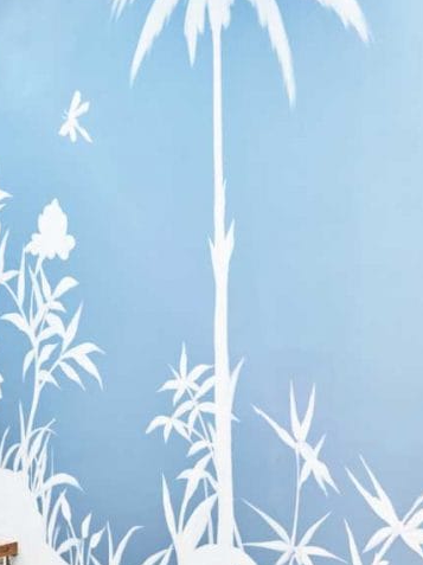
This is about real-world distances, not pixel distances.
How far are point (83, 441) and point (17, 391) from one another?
0.80 feet

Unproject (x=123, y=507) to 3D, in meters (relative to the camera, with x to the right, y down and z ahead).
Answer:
(-0.18, 0.46, 1.86)

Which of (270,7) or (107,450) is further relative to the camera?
(107,450)

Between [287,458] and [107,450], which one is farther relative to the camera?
[107,450]

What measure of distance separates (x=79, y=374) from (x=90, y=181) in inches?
16.2

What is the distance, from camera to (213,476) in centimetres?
171

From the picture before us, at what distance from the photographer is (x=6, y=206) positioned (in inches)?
82.2

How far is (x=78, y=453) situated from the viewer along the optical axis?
1948 mm

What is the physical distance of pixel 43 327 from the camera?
6.62 feet

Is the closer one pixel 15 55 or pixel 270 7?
pixel 270 7

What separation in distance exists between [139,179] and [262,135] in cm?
30

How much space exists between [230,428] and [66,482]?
48cm

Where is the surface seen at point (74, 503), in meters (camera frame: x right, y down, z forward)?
(-0.30, 0.47, 1.96)

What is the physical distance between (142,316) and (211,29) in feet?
1.86

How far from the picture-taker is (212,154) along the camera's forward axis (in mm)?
1706

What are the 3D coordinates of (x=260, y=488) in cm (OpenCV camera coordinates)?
(8, 36, 164)

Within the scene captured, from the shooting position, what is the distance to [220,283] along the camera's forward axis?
1698mm

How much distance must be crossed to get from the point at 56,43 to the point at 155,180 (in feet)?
1.41

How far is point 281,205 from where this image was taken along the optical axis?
1.61 metres

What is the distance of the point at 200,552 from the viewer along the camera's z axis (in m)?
1.73

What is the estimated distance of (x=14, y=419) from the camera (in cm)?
209
